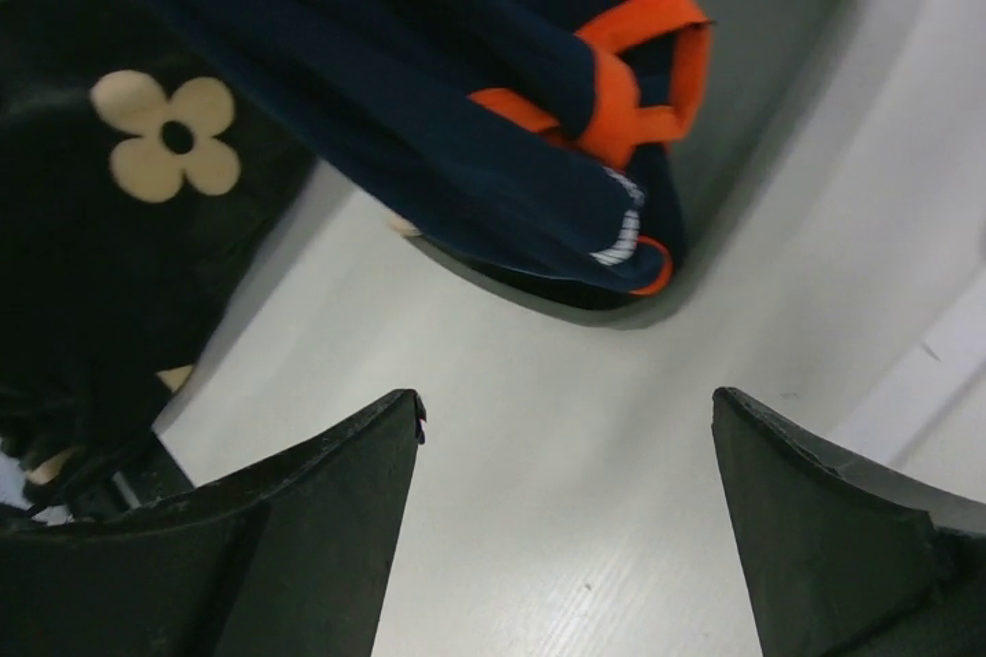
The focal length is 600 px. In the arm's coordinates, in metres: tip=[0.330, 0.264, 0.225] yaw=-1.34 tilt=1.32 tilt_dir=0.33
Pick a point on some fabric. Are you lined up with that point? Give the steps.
Fabric: pixel (147, 177)
Where the gripper would land, going straight down: (702, 504)
Gap right in the image ≈ -0.356 m
Gap up in the image ≈ 0.229 m
Image right, in the arm's axes = (cos(yaw), sin(yaw)) = (cos(-1.34), sin(-1.34)) = (0.229, -0.973)
Image up, in the arm's axes = (-sin(yaw), cos(yaw)) = (0.973, 0.229)
Move = gap right × image right + gap up × image up = -0.356 × (0.229, -0.973) + 0.229 × (0.973, 0.229) = (0.141, 0.399) m
Target = tip + move = (0.330, 0.264) + (0.141, 0.399) = (0.471, 0.663) m
Distance to move = √(0.141² + 0.399²) = 0.423 m
Lined up (within 0.02 m)? 0.423 ≥ 0.02, so no
